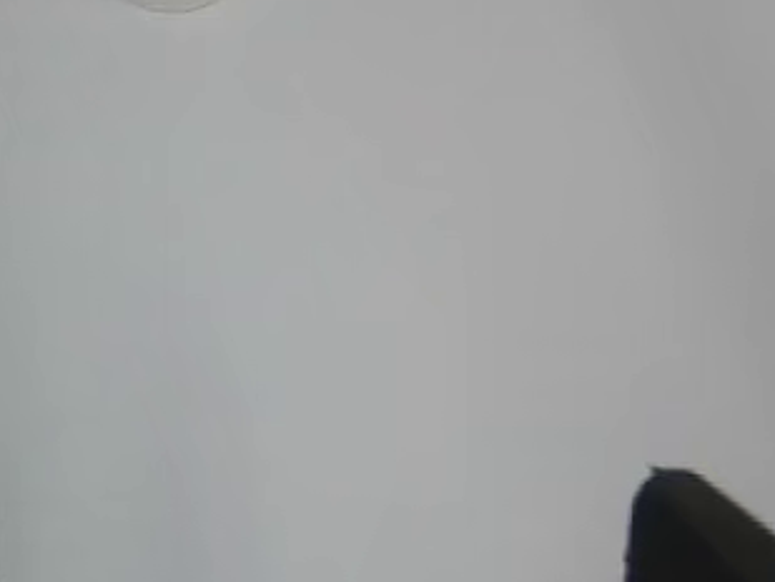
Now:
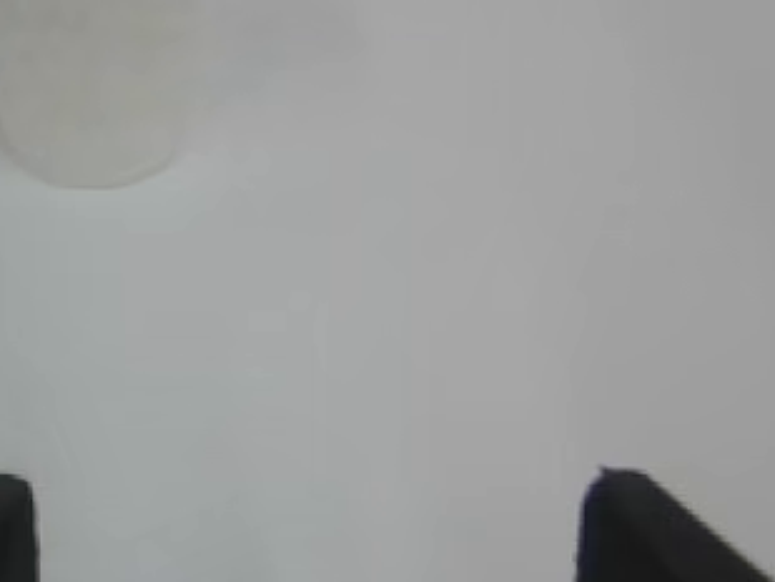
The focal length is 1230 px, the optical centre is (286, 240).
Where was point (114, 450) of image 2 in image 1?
[188, 164]
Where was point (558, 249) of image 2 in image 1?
[471, 56]
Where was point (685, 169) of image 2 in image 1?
[564, 7]
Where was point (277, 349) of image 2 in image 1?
[287, 112]
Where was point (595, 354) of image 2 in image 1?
[486, 120]
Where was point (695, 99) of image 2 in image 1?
out of view
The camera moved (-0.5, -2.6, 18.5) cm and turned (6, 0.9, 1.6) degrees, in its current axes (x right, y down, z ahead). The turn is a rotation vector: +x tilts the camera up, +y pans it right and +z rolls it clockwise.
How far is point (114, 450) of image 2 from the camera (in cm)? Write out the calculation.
Match in image 1: (188, 164)
Lens distortion: small
With the camera's turn undone = (188, 164) rotated by (-6, -0.9, -1.6) degrees = (168, 296)
Parallax in y = 296 − 450 = -154 px
Pixels from centre = 296 − 240 = 56 px
Depth = (focal length × move down − pixels from centre × move ahead) / parallax = (1230 × (-2.6) − 56 × 18.5) / (-154) = (-3198 − 1036) / (-154) = -4234 / (-154) = 27.5 cm
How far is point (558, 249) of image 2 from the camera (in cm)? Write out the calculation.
Match in image 1: (471, 56)
Lens distortion: small
With the camera's turn undone = (471, 56) rotated by (-6, -0.9, -1.6) degrees = (446, 182)
Parallax in x = 446 − 558 = -112 px
Pixels from centre = 446 − 286 = 160 px
Depth = (focal length × move right − pixels from centre × move ahead) / parallax = (1230 × (-0.5) − 160 × 18.5) / (-112) = (-615 − 2960) / (-112) = -3575 / (-112) = 31.9 cm
